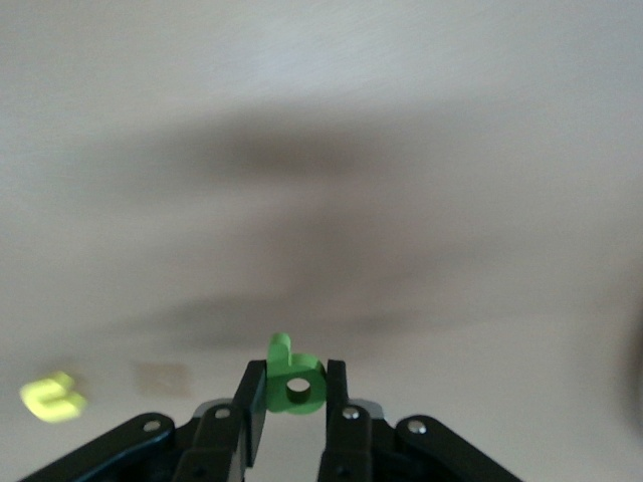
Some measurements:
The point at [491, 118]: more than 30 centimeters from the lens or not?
No.

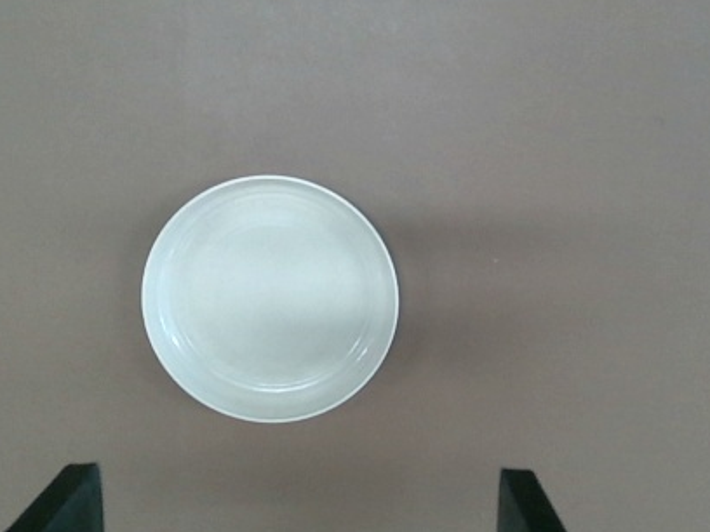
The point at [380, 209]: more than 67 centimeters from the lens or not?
No.

